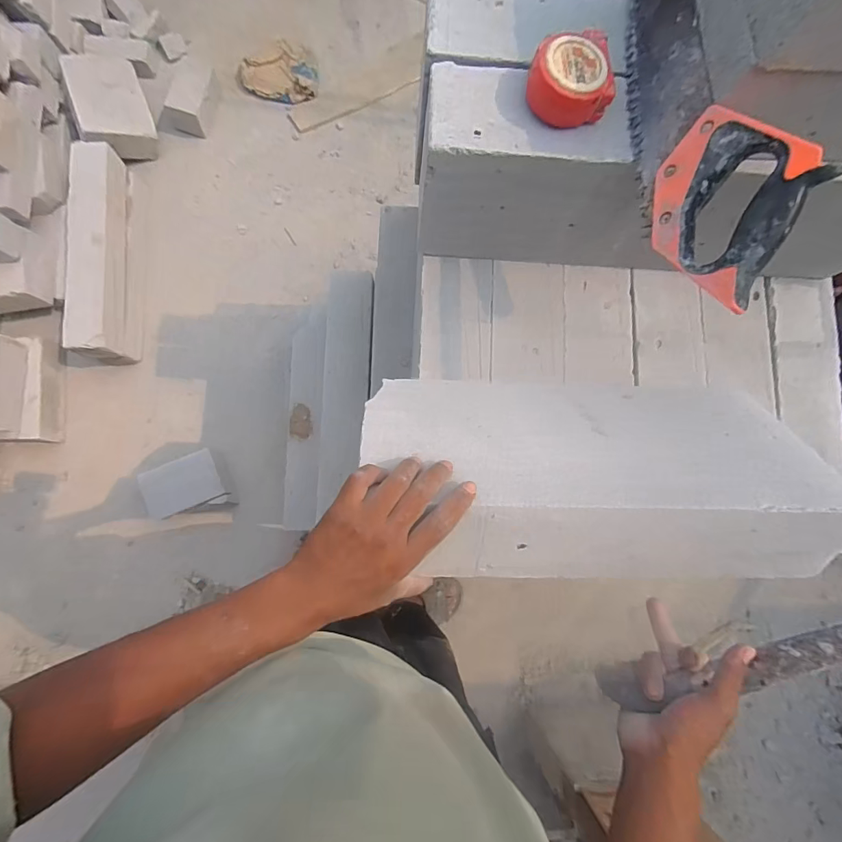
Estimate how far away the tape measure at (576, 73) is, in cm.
42.5
